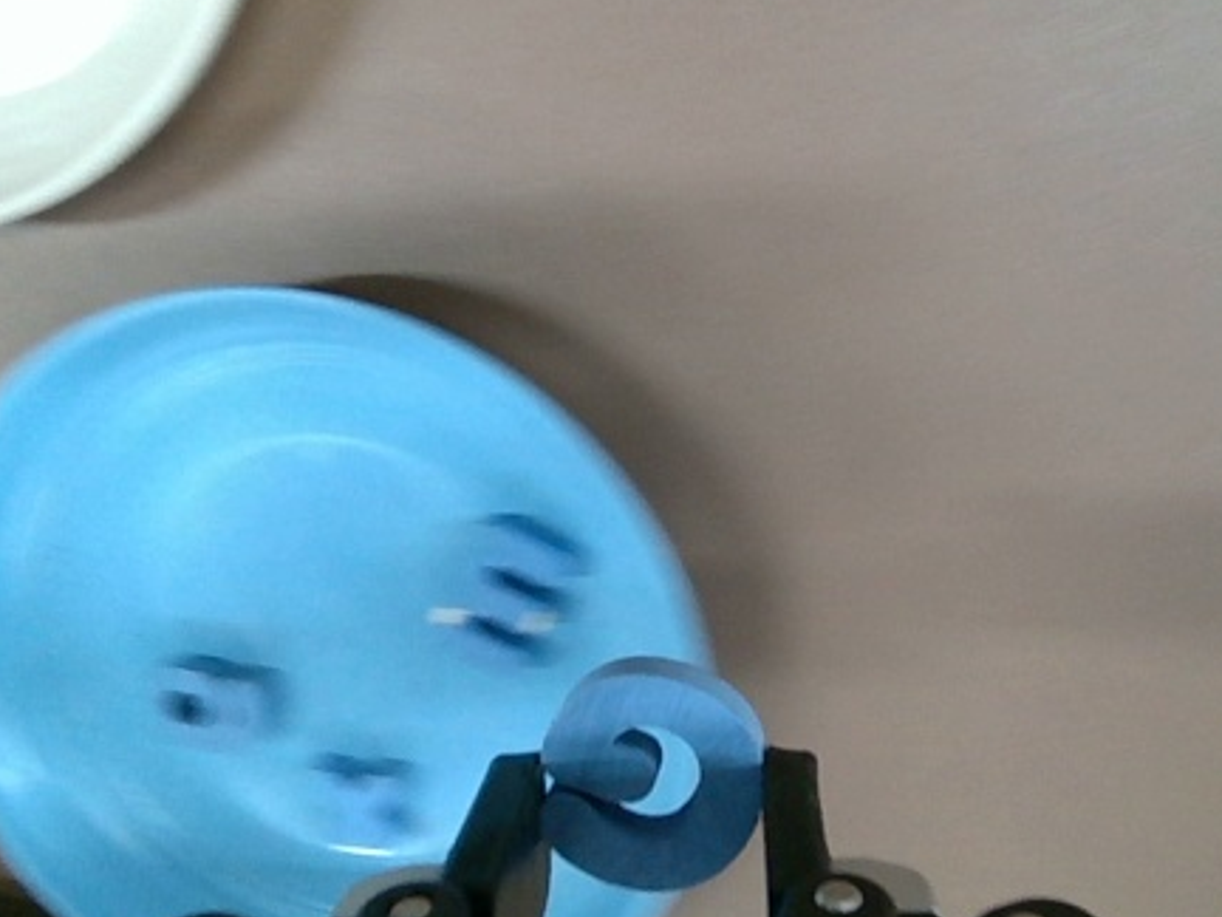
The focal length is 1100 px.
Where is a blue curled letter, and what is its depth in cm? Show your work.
Location: (598, 754)
Endpoints: (643, 886), (661, 661)
Size in pixels = √((661 - 643)² + (886 - 661)²) = 226 px
Physical size ≈ 3.1 cm
Distance = focal length · physical size / size in pixels = 1100 · 3.1 / 226 = 15.1 cm
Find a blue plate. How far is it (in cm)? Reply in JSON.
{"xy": [272, 561], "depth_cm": 27.7}
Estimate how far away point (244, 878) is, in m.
0.298
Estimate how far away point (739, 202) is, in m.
0.243
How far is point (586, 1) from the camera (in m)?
0.237
